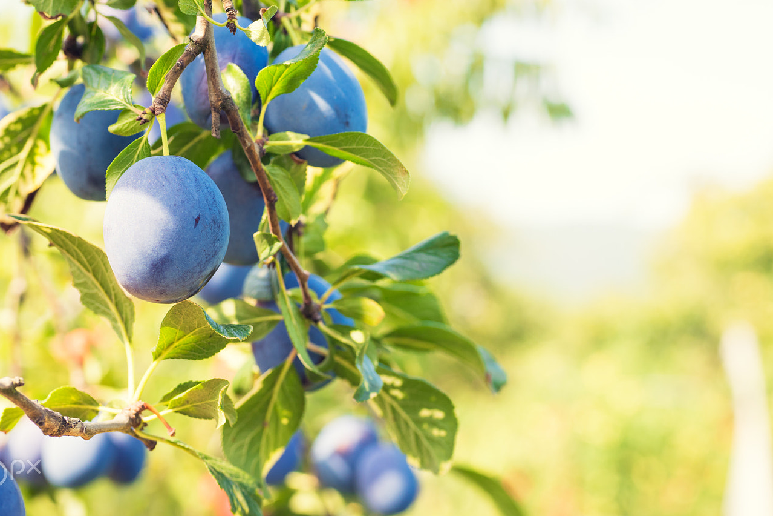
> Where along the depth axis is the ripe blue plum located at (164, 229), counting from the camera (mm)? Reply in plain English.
From the look of it, the ripe blue plum located at (164, 229) is 264 mm from the camera.
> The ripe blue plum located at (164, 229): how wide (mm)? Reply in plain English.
The width of the ripe blue plum located at (164, 229) is 36 mm.
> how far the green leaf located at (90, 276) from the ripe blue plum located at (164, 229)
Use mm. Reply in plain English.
Going straight from the green leaf located at (90, 276) to the ripe blue plum located at (164, 229) covers 67 mm.
